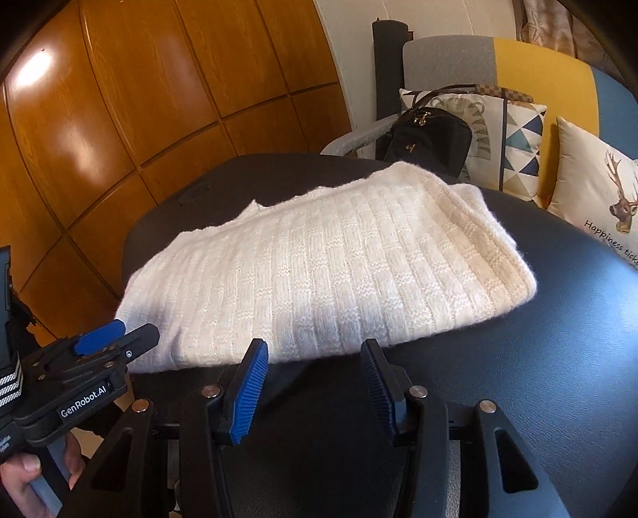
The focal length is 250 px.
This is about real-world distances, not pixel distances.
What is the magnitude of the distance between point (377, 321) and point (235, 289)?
137 mm

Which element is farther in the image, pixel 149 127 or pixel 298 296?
pixel 149 127

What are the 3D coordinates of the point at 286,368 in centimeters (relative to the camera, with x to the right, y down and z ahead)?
(-2.3, 7.8, 20.0)

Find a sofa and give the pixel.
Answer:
[538,72]

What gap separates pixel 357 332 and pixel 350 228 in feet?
0.378

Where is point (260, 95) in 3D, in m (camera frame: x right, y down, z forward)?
(-0.238, -0.825, 0.860)

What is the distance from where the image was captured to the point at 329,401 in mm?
171

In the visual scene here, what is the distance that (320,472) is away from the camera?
133 mm

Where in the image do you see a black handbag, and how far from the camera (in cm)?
(427, 140), 57.0 cm

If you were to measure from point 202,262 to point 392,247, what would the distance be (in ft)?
0.711

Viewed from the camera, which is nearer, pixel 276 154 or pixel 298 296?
pixel 298 296

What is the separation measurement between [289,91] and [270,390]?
1255mm

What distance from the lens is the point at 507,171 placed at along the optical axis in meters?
0.481

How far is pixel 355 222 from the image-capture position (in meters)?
0.253

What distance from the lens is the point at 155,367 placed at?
20.8 centimetres

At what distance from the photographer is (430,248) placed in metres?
0.207

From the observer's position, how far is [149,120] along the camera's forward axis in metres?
0.613

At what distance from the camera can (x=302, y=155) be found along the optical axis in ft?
1.945
